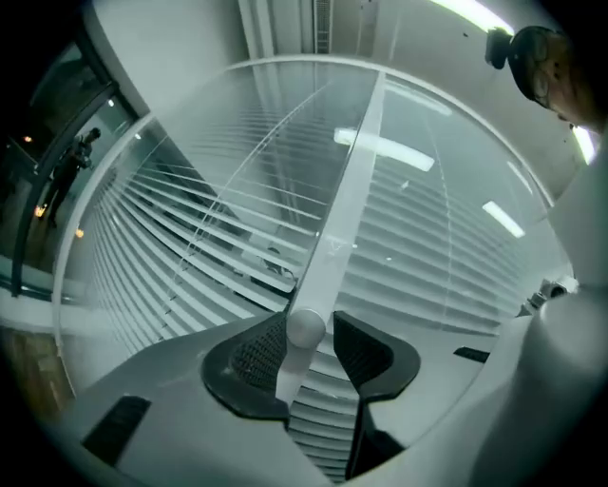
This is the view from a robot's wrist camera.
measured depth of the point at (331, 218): 5.9 inches
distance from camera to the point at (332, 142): 9.0 inches
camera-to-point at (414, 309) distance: 5.4 inches
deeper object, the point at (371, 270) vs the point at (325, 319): the point at (371, 270)
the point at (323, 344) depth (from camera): 5.1 inches
